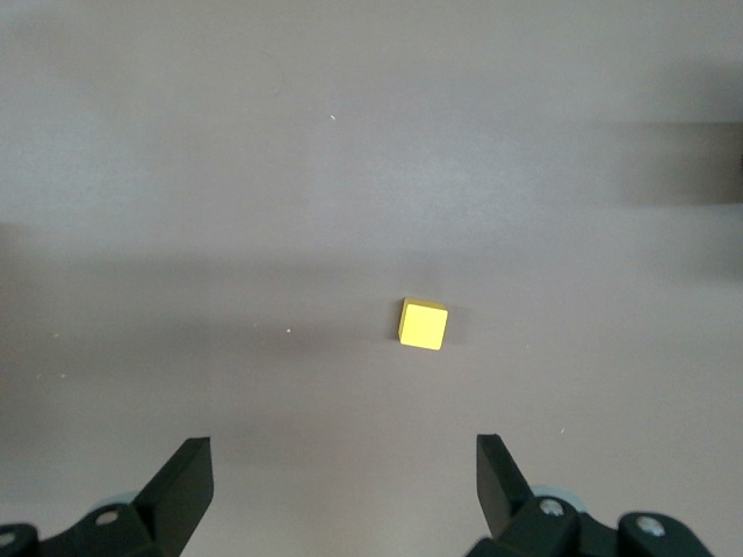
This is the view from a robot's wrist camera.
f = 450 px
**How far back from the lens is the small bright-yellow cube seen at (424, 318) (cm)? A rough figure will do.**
About 54 centimeters

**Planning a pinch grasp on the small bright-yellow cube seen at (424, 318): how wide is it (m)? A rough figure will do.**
About 0.05 meters

